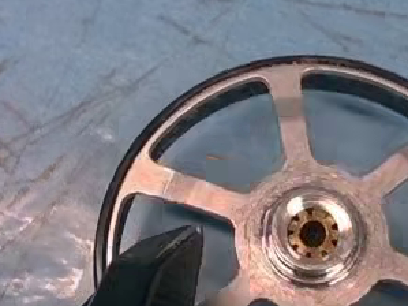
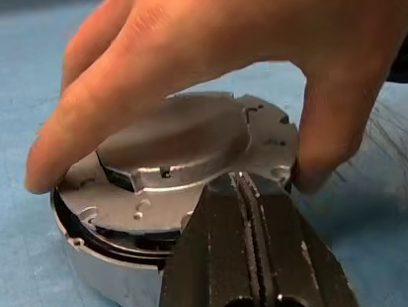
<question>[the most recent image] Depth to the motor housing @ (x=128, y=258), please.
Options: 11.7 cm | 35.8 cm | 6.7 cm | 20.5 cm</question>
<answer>11.7 cm</answer>
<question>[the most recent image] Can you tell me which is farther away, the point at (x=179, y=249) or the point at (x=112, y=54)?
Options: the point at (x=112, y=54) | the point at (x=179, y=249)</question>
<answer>the point at (x=112, y=54)</answer>
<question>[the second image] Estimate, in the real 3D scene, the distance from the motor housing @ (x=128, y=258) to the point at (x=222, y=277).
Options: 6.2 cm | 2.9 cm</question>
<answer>6.2 cm</answer>
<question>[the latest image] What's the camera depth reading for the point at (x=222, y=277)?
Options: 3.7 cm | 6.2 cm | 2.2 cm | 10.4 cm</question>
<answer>6.2 cm</answer>
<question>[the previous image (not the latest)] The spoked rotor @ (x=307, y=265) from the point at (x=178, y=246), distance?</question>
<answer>2.7 cm</answer>
